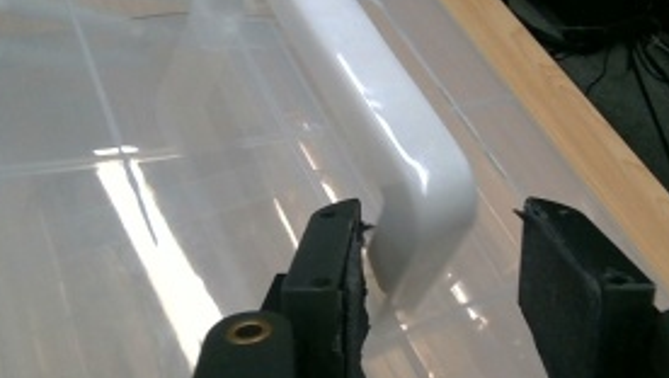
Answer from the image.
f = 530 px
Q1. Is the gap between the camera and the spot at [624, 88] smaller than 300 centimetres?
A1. Yes

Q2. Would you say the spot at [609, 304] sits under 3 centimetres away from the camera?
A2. No

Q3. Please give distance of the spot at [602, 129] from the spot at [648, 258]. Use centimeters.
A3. Approximately 13 centimetres

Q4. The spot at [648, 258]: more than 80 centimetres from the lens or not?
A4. No

